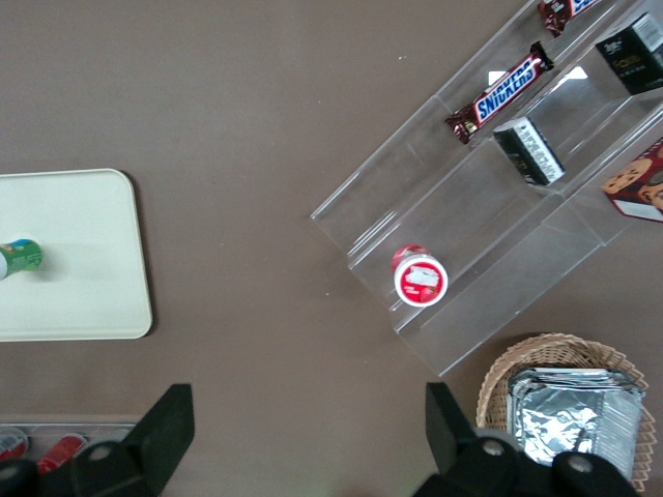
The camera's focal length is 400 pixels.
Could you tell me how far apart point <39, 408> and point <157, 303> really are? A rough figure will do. 299 millimeters
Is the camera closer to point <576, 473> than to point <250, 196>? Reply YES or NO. YES
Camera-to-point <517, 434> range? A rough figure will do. 562 millimeters
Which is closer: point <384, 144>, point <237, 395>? point <384, 144>
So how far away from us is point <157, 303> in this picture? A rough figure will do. 627 millimeters
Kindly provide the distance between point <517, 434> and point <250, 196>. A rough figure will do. 513 millimeters
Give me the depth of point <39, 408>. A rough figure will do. 678 millimeters
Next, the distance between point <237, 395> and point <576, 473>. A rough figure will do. 630 millimeters
